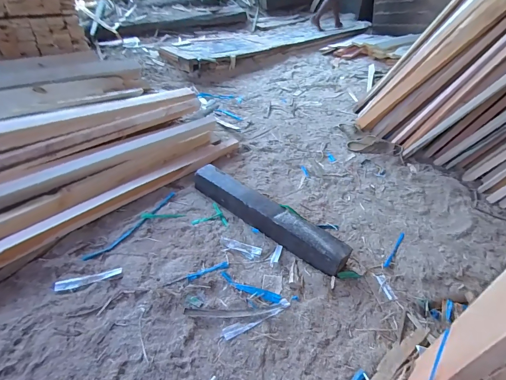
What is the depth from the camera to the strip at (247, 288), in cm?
92.0
